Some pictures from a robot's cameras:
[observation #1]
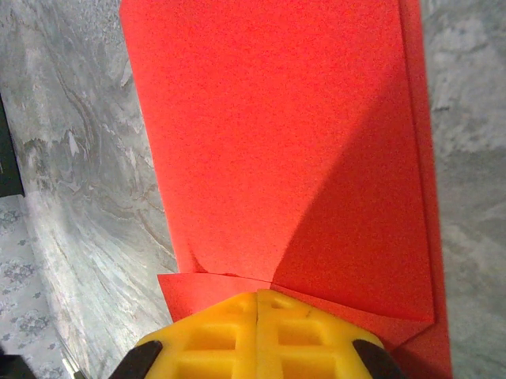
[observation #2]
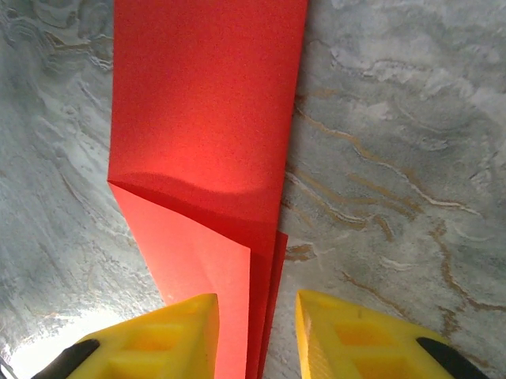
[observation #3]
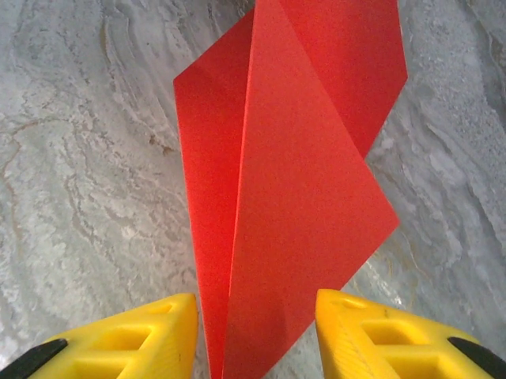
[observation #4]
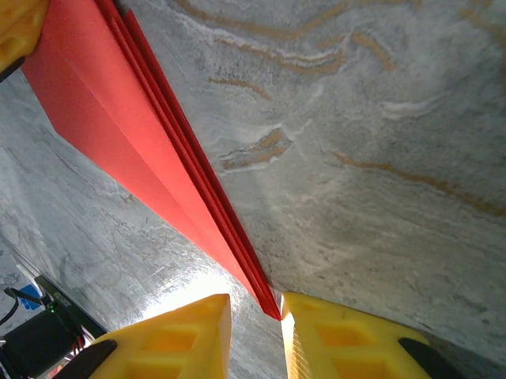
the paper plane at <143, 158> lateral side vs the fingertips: Left.
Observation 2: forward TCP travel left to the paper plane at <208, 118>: 2 inches.
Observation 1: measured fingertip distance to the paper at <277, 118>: 2 inches.
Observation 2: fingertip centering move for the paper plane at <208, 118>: 1 inch to the left / 2 inches up.
